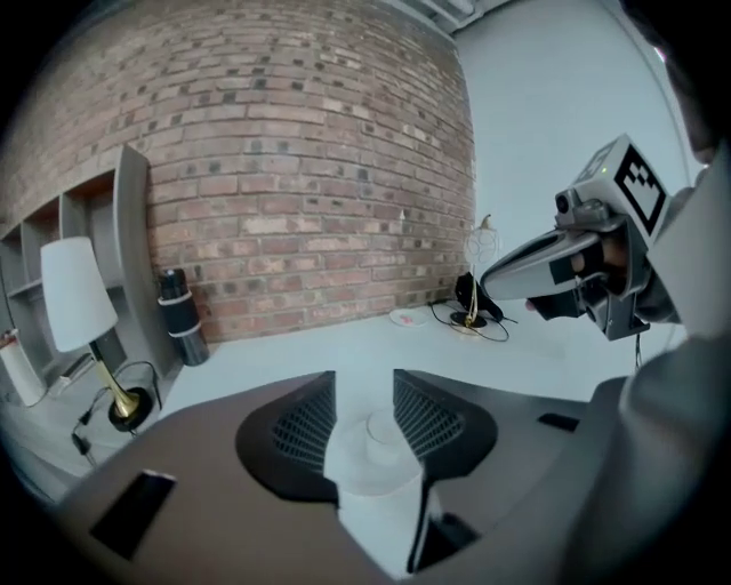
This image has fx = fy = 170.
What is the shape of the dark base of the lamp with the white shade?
The base of the lamp is round.
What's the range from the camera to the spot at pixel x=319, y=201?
18.9 inches
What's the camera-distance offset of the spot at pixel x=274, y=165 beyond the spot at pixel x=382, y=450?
6.9 inches
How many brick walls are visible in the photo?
There is one brick wall visible.
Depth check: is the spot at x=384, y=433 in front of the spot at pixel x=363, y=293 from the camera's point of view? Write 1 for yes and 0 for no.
1
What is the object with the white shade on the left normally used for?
It is normally used for providing light.
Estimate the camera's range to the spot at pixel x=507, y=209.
26.5 inches
